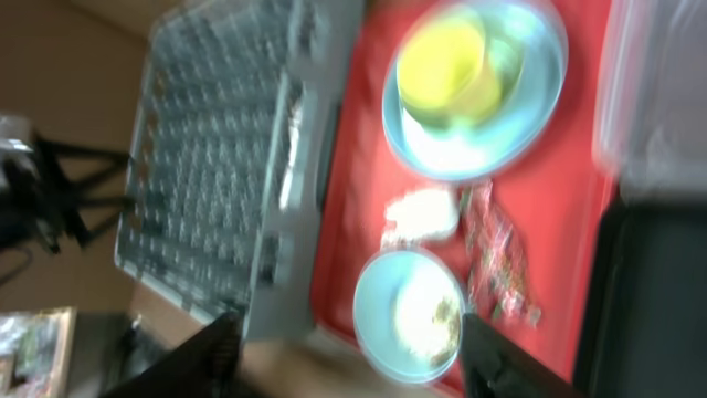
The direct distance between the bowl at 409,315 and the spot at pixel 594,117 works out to 9.7 inches.
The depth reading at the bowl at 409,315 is 14.5 inches.
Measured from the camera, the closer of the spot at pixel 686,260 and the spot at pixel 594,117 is the spot at pixel 686,260.
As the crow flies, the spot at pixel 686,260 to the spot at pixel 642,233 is 1.1 inches.
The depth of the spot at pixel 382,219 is 16.6 inches.
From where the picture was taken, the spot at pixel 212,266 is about 21.8 inches away.
